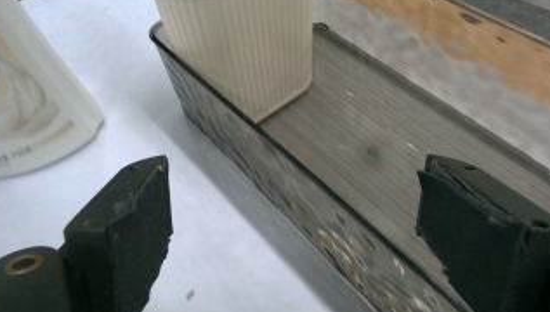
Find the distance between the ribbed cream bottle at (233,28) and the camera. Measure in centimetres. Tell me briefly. Close to 20.5 centimeters.
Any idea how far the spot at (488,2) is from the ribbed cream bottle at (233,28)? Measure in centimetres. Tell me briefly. About 144.4 centimeters apart.
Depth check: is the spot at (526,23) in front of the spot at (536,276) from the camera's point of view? No
